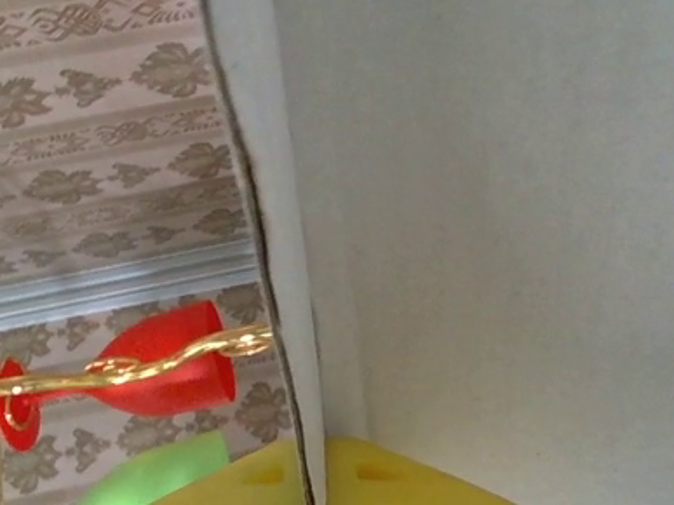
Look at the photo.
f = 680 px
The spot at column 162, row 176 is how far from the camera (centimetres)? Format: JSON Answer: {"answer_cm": 64.4}
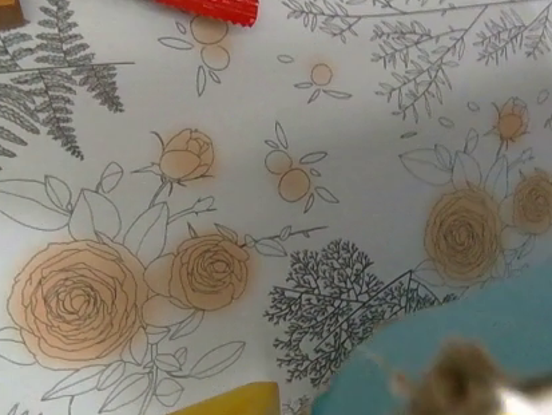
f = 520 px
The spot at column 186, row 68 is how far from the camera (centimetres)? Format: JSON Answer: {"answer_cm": 17.9}
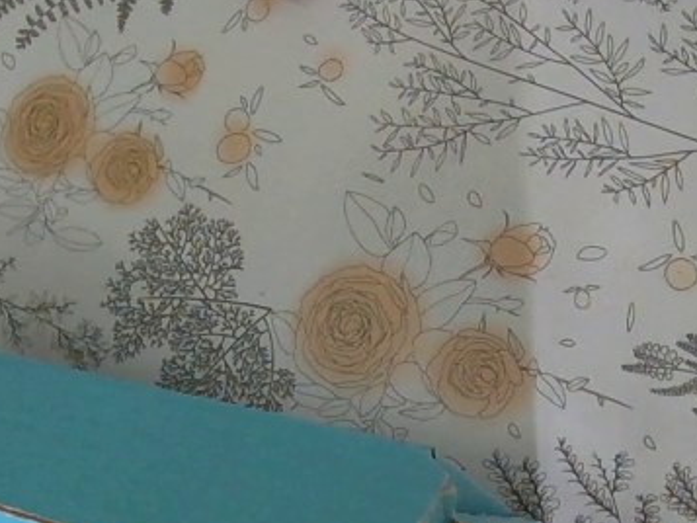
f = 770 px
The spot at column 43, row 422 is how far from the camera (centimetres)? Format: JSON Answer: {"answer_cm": 10.6}
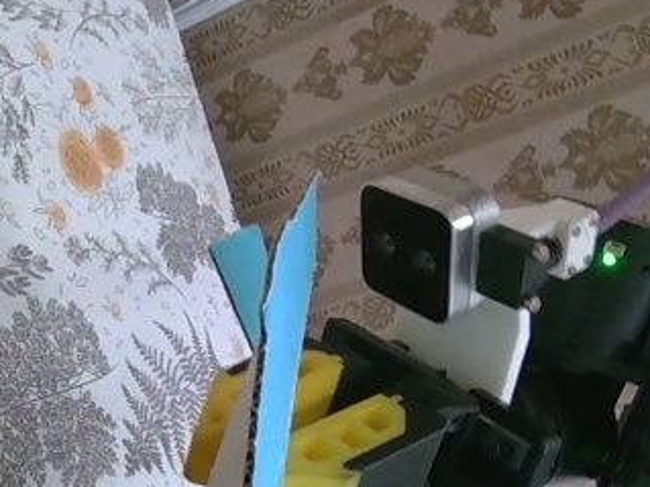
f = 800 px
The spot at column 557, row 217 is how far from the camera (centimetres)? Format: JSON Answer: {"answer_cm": 27.7}
